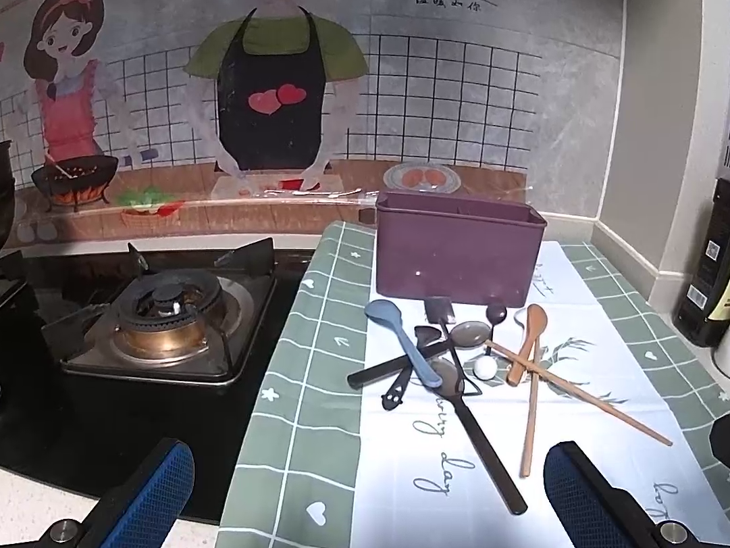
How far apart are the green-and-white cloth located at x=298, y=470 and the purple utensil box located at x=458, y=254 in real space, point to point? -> Just about 11.4 inches.
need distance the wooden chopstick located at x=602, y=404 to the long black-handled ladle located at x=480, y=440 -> I'd say 5.1 inches.
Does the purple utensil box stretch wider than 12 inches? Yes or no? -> no
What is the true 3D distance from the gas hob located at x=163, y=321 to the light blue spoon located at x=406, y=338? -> Looks like 9.3 inches.
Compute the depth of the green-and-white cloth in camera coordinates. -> Roughly 10.1 inches from the viewpoint.
